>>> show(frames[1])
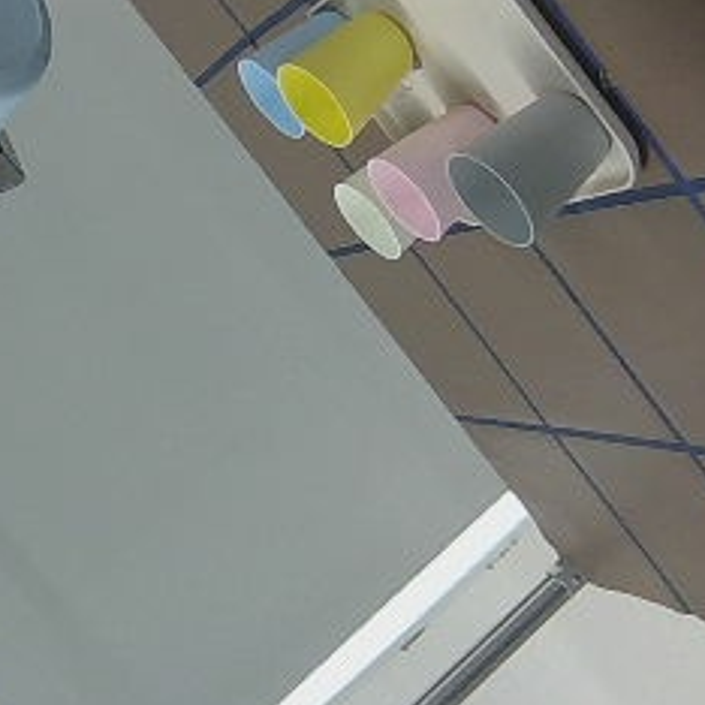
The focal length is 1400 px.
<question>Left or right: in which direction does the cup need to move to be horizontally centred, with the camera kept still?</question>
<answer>left</answer>
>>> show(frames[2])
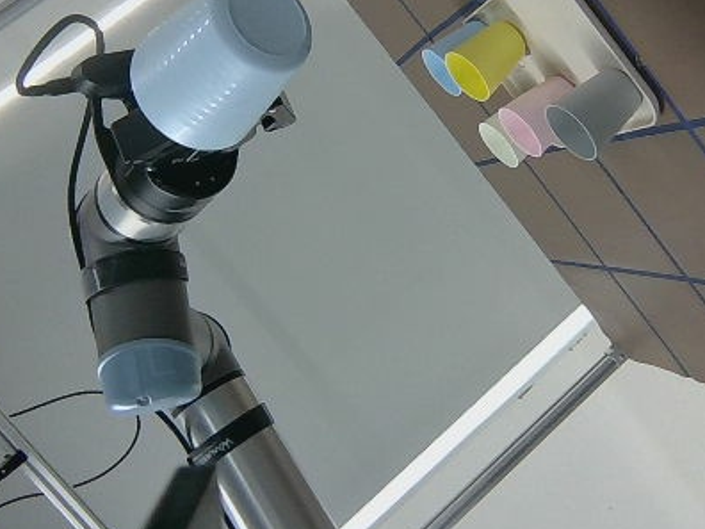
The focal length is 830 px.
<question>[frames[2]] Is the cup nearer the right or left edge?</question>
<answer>right</answer>
